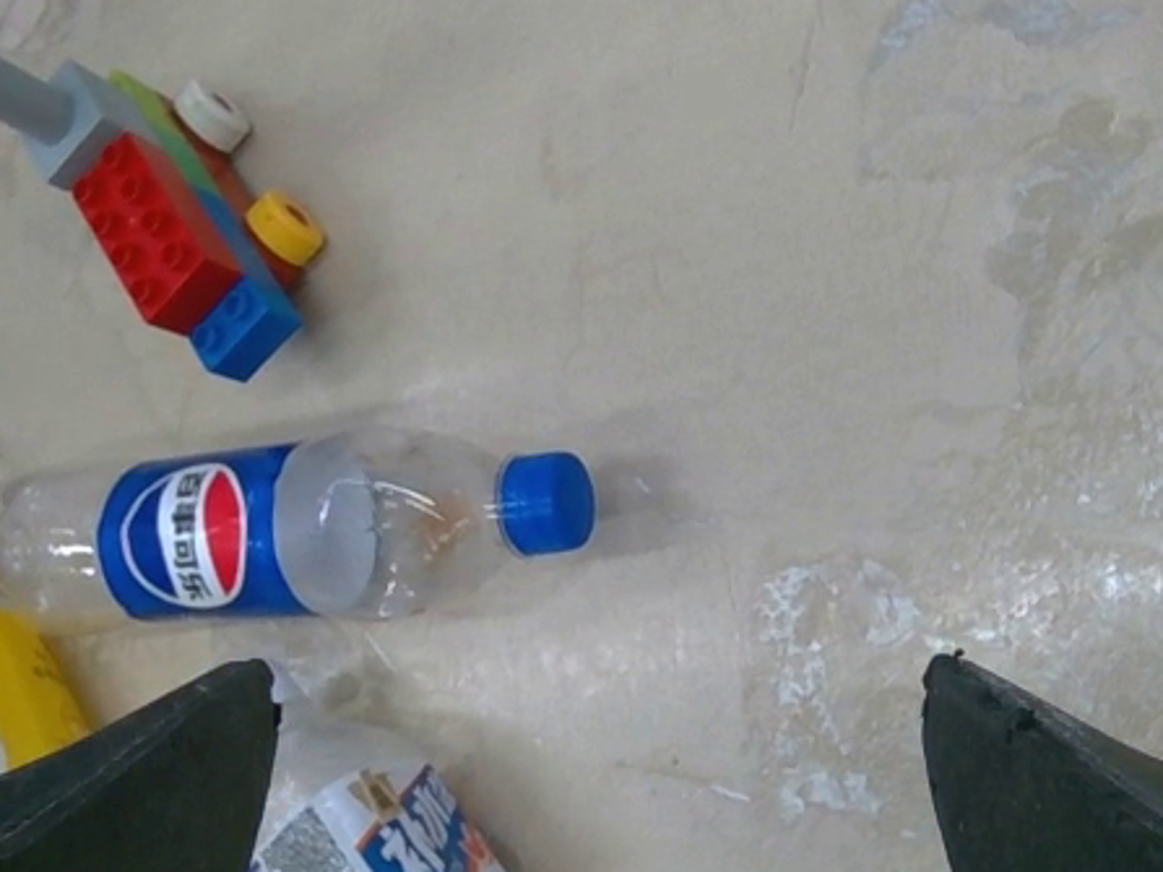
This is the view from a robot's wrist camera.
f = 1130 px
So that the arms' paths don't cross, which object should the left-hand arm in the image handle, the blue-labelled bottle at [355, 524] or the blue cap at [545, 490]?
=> the blue-labelled bottle
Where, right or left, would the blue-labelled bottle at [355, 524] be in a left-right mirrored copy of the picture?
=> right
